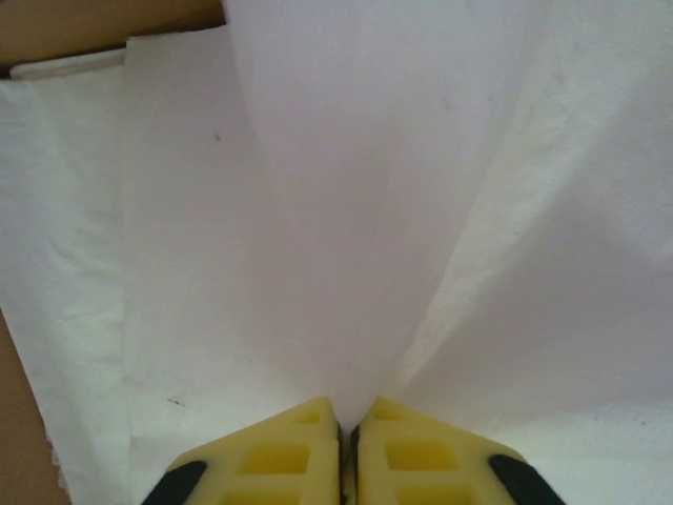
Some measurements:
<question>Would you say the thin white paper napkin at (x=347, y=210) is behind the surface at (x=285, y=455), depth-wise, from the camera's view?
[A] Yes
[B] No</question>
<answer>A</answer>
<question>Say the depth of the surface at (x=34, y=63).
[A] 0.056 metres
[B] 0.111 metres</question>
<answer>B</answer>
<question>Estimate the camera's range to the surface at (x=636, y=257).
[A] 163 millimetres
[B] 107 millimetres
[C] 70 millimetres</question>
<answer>B</answer>
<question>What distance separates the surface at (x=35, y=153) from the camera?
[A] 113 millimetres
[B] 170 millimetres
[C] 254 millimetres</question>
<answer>A</answer>
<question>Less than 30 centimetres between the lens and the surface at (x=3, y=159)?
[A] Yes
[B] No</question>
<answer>A</answer>
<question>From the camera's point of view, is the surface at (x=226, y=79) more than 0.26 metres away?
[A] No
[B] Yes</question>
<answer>A</answer>
